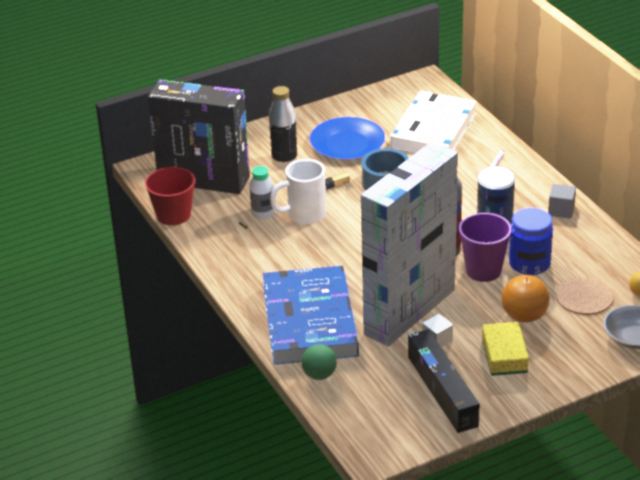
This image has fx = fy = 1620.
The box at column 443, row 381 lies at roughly 2.5 m from the camera.
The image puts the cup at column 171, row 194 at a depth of 3.0 m.
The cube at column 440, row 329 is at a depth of 2.7 m.
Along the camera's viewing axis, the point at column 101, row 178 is 4.2 m out.
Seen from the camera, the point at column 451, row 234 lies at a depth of 2.7 m.
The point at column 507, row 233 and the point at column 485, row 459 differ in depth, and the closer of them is the point at column 507, row 233.
